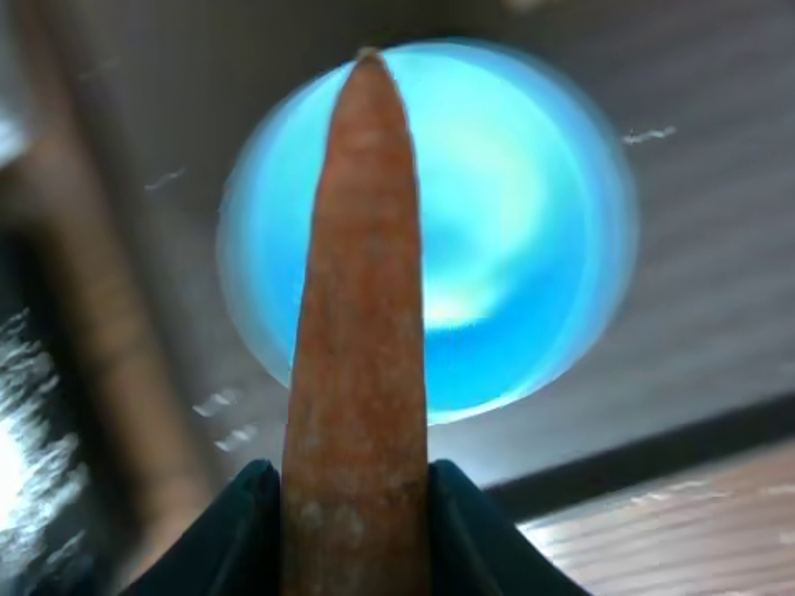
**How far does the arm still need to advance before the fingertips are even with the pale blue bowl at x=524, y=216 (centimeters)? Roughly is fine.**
approx. 13 cm

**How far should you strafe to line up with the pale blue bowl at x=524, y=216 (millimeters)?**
right: 68 mm

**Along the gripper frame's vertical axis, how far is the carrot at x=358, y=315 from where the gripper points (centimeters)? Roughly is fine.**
up: 3 cm

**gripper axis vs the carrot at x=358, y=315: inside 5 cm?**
yes

